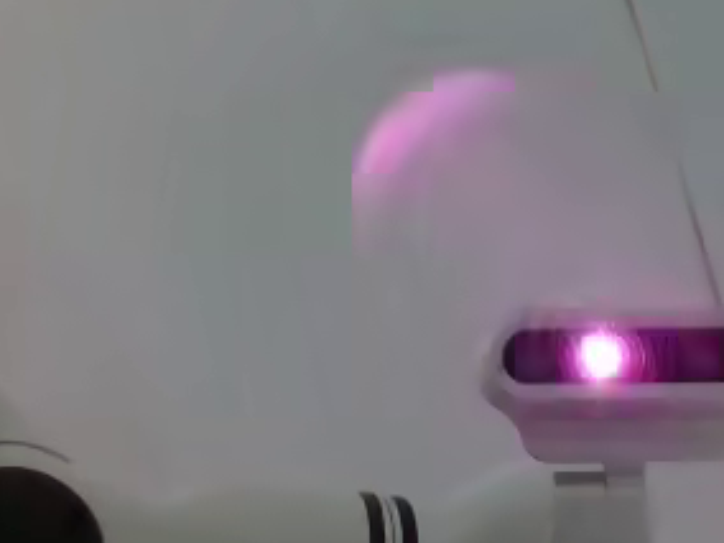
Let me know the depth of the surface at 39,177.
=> 878 millimeters.
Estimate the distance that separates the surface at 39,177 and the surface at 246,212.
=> 115 millimeters.
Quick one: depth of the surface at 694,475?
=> 838 millimeters.
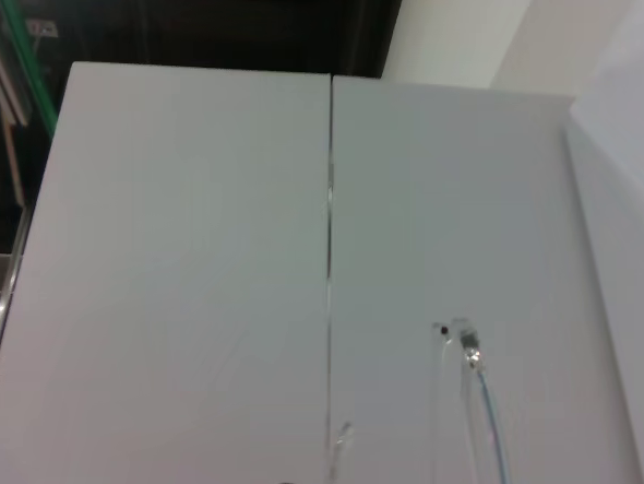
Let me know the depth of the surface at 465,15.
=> 2008 millimeters.
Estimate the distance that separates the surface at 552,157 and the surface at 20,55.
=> 3169 millimeters.
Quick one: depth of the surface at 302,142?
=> 963 millimeters.
